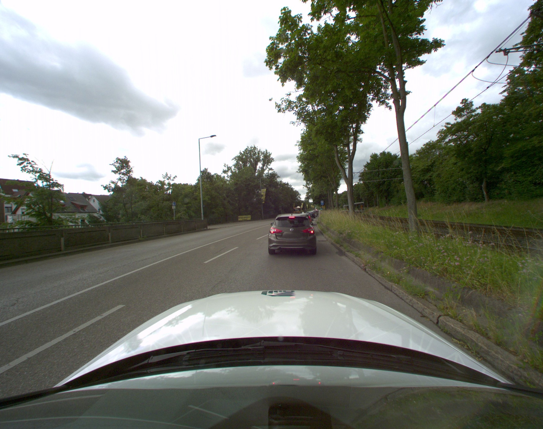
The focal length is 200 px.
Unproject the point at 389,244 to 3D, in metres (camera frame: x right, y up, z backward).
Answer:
(2.92, -0.79, -5.20)

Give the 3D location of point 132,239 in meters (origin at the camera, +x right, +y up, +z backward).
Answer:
(-8.32, -1.48, -11.83)

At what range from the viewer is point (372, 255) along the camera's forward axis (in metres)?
5.87

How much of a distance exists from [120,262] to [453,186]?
101 ft

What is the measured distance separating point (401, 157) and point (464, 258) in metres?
4.19

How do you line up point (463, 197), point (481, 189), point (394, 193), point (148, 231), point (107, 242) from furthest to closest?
point (394, 193), point (463, 197), point (481, 189), point (148, 231), point (107, 242)

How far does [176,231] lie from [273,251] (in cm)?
1147

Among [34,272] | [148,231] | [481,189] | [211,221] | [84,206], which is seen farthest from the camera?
[84,206]

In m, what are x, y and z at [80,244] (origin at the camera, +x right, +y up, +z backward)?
(-8.63, -1.36, -8.99)

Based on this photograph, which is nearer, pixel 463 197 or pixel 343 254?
pixel 343 254

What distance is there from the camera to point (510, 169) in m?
16.6

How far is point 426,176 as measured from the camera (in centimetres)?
2896

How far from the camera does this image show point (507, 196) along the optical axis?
17545 mm

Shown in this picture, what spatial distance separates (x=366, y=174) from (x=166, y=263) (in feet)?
161

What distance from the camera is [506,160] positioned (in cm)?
1754

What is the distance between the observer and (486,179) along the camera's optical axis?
1868 cm

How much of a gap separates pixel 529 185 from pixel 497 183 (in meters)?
3.54

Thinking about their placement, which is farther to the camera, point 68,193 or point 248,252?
point 68,193

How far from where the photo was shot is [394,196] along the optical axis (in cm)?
4343

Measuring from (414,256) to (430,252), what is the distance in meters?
0.47

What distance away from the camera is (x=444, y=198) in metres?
25.1

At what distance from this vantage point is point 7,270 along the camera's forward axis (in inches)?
233
